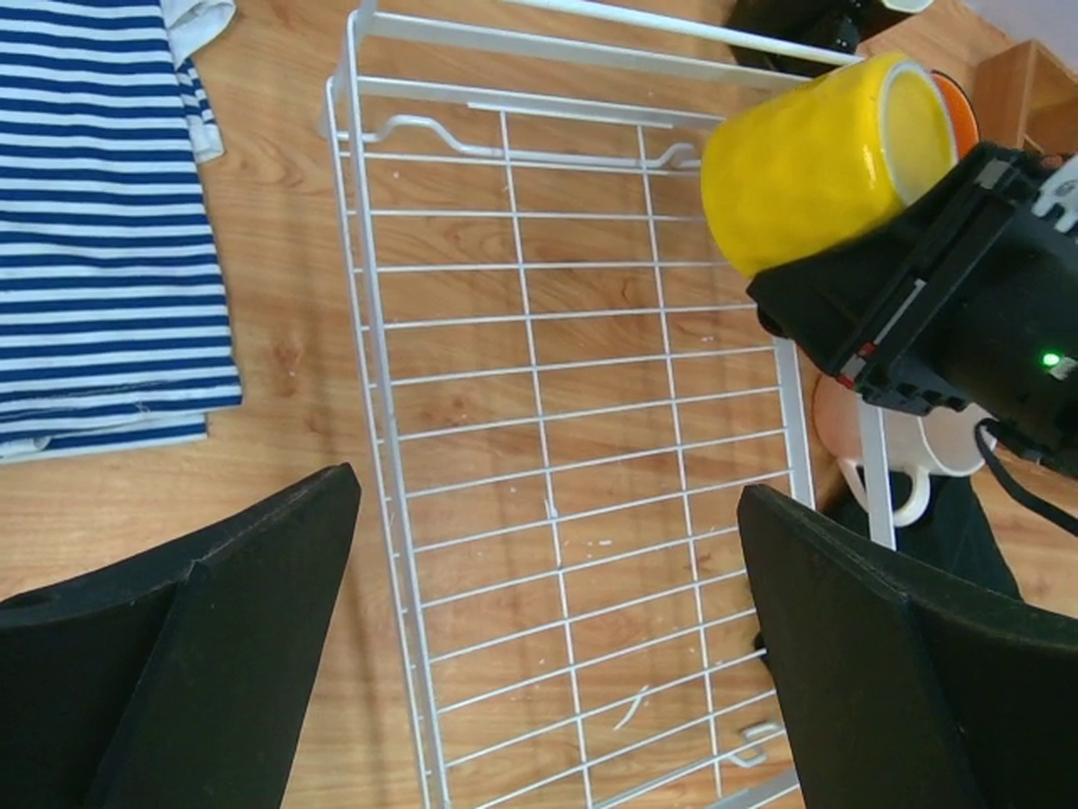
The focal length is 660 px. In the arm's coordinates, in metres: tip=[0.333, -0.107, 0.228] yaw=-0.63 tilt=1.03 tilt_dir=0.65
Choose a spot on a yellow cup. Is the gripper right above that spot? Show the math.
Yellow cup: at (821, 155)
Spot straight below the gripper: (380, 477)
Offset right in the image ≈ 0.147 m
Offset up in the image ≈ 0.138 m
Image right, in the arm's axes = (cos(yaw), sin(yaw)) = (cos(-0.63), sin(-0.63)) = (0.808, -0.589)
Image up, in the arm's axes = (-sin(yaw), cos(yaw)) = (0.589, 0.808)
Move = offset right * image right + offset up * image up = 0.147 * (0.808, -0.589) + 0.138 * (0.589, 0.808) = (0.200, 0.025) m
New position = tip + move = (0.333, -0.107) + (0.200, 0.025) = (0.533, -0.082) m
Length of the move = sqrt(0.200^2 + 0.025^2) = 0.202 m
Lined up (within 0.02 m)? 0.202 >= 0.02, so no
